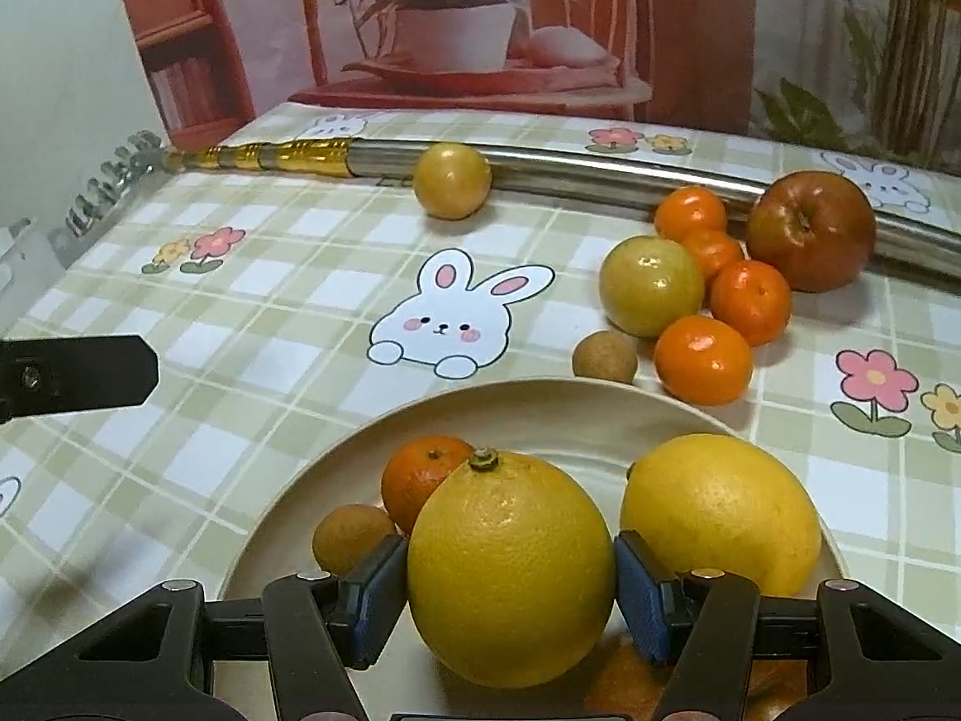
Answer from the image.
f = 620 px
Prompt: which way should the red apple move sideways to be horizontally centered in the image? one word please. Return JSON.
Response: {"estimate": "left"}

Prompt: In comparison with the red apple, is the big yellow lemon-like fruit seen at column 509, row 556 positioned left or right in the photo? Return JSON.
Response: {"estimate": "left"}

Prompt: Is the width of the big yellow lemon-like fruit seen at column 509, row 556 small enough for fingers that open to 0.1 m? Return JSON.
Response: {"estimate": true}

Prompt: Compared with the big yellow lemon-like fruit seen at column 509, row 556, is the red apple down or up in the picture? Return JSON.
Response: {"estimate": "up"}

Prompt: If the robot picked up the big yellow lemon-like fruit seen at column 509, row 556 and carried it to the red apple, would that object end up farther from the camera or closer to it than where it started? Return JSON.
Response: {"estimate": "farther"}

